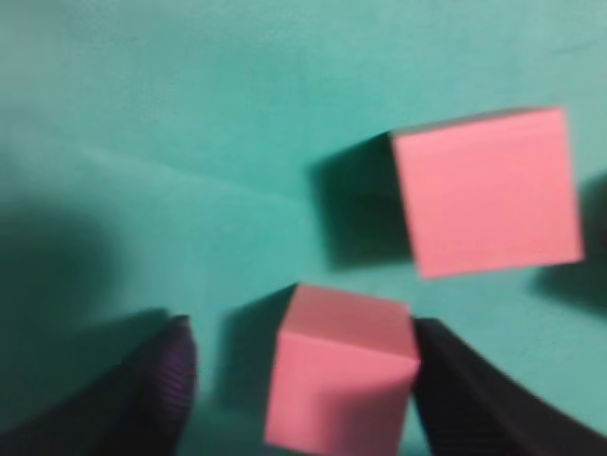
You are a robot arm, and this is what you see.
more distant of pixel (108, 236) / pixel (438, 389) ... pixel (108, 236)
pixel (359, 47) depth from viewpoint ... 114 mm
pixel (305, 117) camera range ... 120 mm
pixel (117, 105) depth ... 127 mm
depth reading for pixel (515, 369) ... 128 mm
